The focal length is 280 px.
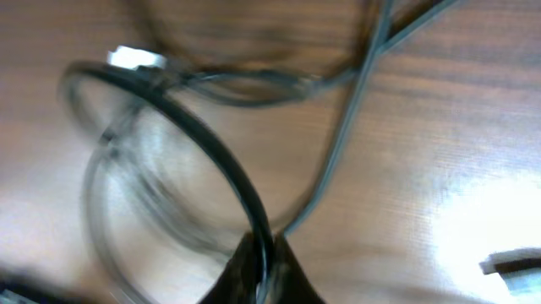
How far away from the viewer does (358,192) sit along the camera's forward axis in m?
0.168

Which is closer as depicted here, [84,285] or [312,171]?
[312,171]

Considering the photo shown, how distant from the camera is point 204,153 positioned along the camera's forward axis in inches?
7.62

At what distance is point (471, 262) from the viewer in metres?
0.162

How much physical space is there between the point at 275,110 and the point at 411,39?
0.077 m

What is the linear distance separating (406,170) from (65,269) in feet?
1.381

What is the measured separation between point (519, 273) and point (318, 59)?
0.166 meters

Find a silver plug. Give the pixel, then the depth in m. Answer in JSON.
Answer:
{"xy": [136, 57], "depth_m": 0.179}

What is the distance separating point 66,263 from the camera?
344mm

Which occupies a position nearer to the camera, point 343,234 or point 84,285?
point 343,234

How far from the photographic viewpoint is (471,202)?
5.80 inches

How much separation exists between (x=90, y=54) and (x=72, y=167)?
120 mm

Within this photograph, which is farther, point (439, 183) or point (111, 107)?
point (111, 107)

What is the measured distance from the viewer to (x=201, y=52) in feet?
0.534

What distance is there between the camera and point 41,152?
26.0 centimetres

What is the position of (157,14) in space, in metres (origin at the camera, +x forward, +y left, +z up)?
(0.162, 0.066, 0.081)

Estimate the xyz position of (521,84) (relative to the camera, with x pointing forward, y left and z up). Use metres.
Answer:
(0.119, -0.111, 0.029)

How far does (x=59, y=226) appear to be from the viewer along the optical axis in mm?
311
